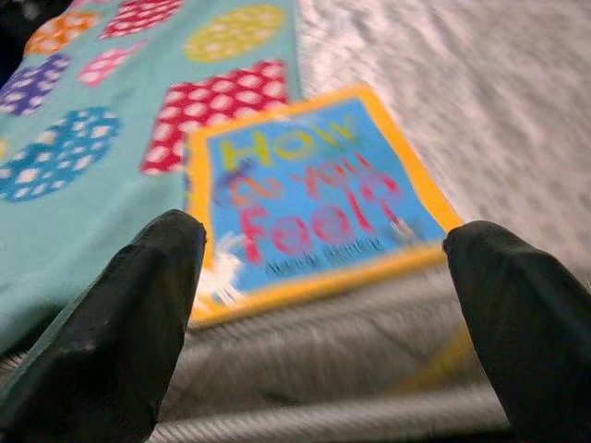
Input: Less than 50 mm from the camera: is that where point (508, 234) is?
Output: No.
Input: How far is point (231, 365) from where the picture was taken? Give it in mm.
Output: 208
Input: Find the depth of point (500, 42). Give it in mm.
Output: 323
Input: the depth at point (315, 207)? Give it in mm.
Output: 240
